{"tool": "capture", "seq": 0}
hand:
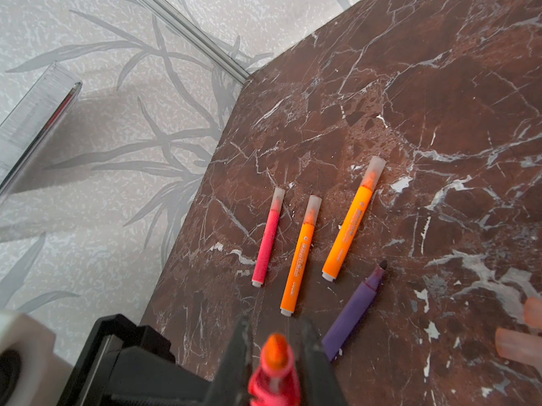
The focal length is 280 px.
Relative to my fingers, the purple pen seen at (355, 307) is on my right.
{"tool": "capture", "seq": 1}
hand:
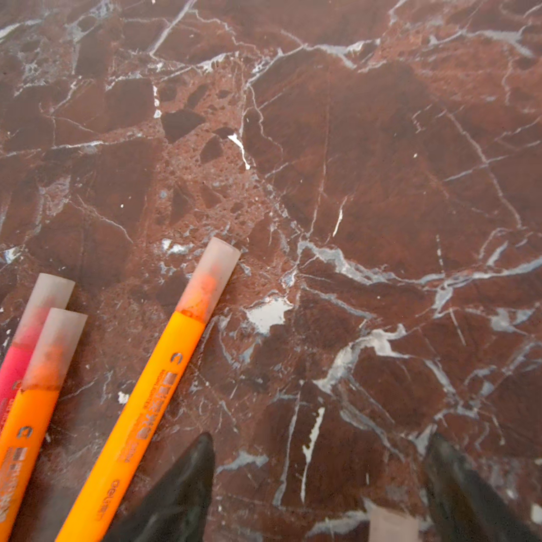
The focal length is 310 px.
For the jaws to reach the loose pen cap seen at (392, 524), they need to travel 3 centimetres to the right, 4 centimetres down and 0 centimetres back.
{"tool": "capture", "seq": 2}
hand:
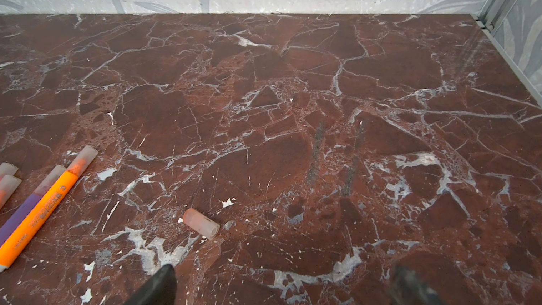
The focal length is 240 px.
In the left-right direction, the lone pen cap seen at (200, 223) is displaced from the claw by 8 centimetres to the left.
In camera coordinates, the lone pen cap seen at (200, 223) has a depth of 24 centimetres.
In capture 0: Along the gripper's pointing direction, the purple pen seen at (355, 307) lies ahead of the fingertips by 11 centimetres.
